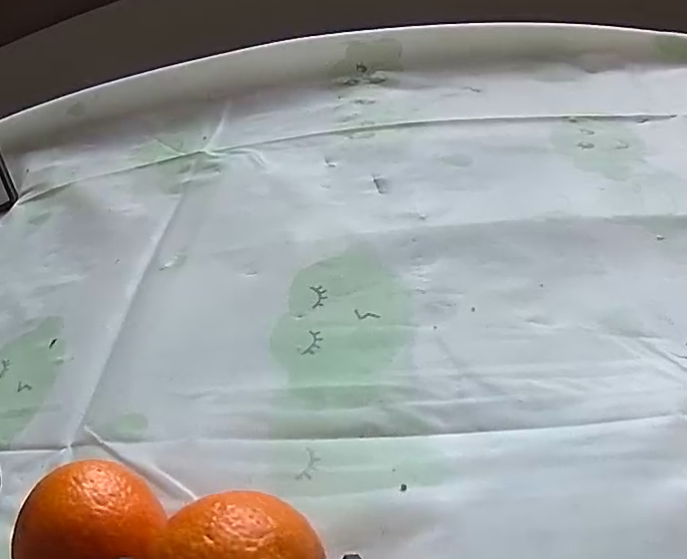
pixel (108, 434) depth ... 17 cm
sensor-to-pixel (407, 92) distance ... 34 cm
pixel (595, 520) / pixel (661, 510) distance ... 2 cm
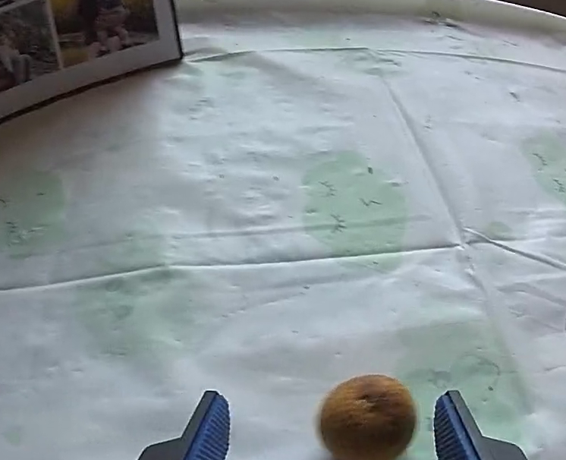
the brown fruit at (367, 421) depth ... 11 cm
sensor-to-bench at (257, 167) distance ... 22 cm
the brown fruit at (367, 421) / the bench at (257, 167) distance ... 14 cm
